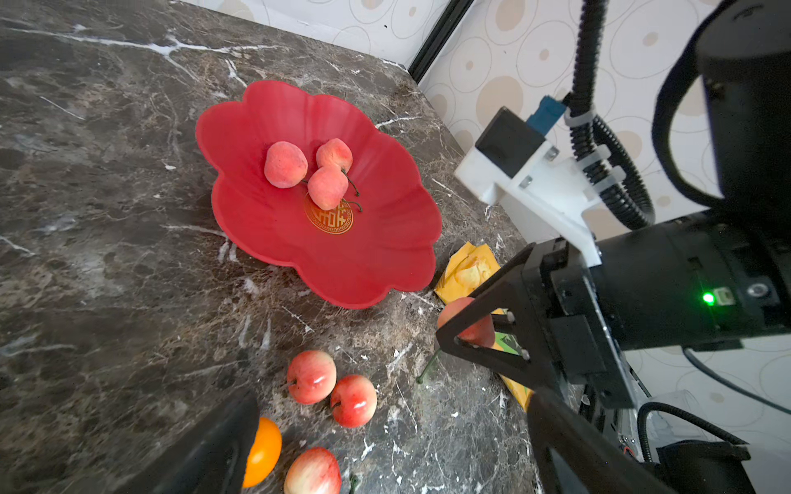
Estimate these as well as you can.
Question: How far ahead of the fingertips is the gold emblem, measured along the gripper's pointing direction in cm?
Answer: 22.9 cm

Question: I'm aiming for the gold emblem: left or right from here?
Answer: left

